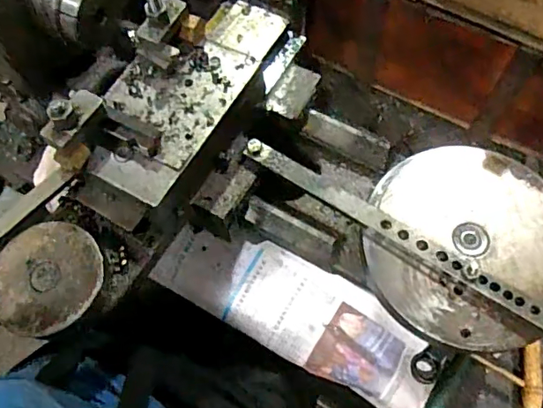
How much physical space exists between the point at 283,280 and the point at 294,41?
10.53 inches

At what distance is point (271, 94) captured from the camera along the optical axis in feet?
1.778

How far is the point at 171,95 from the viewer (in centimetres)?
47.2

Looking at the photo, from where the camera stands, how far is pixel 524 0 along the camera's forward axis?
48.4 centimetres

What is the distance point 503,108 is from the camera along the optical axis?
1.988 feet

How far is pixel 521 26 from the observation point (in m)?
0.504

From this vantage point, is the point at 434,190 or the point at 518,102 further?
the point at 518,102

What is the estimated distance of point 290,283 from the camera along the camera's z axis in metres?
0.569

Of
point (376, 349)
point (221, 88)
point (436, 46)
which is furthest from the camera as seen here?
point (436, 46)

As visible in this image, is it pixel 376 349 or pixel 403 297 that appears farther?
pixel 376 349

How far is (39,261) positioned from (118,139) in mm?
127

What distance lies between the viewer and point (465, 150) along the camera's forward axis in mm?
505

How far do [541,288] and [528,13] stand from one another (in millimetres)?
257

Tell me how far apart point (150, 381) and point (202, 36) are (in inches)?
15.31

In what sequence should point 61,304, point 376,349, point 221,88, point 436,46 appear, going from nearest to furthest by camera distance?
point 61,304 → point 221,88 → point 376,349 → point 436,46

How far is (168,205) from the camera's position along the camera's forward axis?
0.476m

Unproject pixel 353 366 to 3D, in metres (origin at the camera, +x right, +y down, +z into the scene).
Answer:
(0.087, 0.172, 0.544)

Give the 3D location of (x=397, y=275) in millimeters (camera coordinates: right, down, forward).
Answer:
(110, 62, 451)

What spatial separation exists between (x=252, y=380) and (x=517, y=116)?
43.3cm

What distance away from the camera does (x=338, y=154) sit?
54.9 cm

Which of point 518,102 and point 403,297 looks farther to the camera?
point 518,102

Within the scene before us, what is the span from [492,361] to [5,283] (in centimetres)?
48.5

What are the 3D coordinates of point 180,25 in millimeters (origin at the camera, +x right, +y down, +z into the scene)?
(-87, -171, 483)
